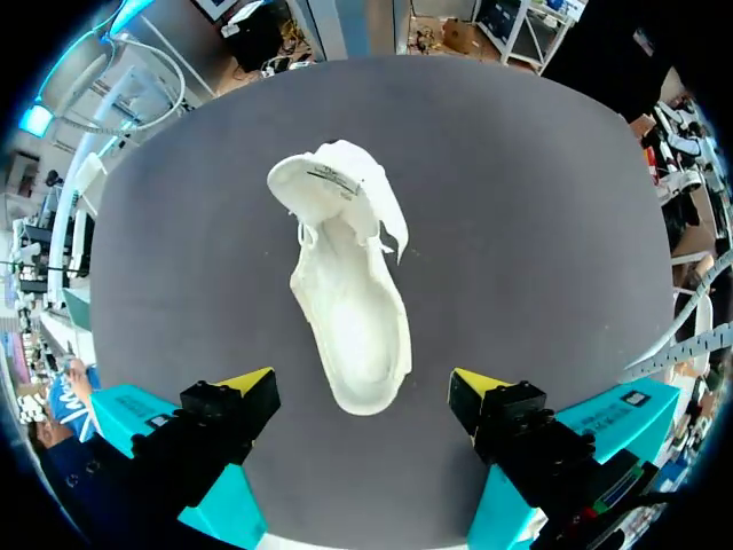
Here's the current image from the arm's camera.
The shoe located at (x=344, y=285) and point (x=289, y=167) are 10.5 centimeters apart.
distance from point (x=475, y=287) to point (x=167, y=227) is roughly 51.3 centimeters
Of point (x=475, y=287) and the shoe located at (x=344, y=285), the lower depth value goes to the shoe located at (x=344, y=285).
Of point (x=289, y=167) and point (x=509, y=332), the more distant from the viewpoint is point (x=509, y=332).
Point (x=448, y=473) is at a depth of 25.3 centimeters.
